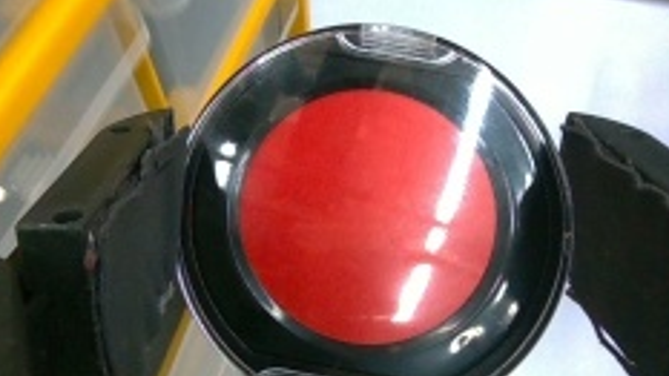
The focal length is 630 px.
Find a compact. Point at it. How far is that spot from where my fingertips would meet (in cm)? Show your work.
Where the fingertips would meet: pixel (363, 176), depth: about 11.4 cm
Compact: pixel (380, 216), depth: about 8.7 cm
Ahead = object depth - fingertip depth = 8.7 - 11.4 = -2.7 cm
Right of the fingertips: about 0.0 cm
Down from the fingertips: about 0.4 cm
Straight-line distance = sqrt(ahead^2 + right^2 + down^2) = sqrt((-2.7)^2 + 0.0^2 + 0.4^2) = 2.7 cm
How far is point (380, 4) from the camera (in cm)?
45.1
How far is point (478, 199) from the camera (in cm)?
8.8
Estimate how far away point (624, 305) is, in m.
0.075
